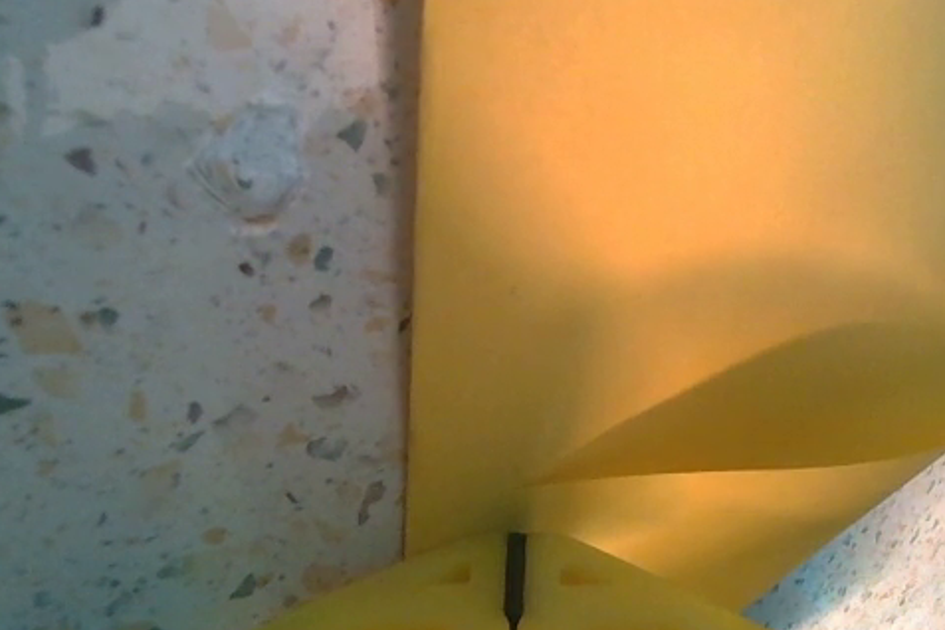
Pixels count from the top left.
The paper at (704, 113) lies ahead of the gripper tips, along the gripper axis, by 16 millimeters.
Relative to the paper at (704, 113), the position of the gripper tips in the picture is lower.
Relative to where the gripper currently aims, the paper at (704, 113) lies 20 millimeters to the right and 52 millimeters up.
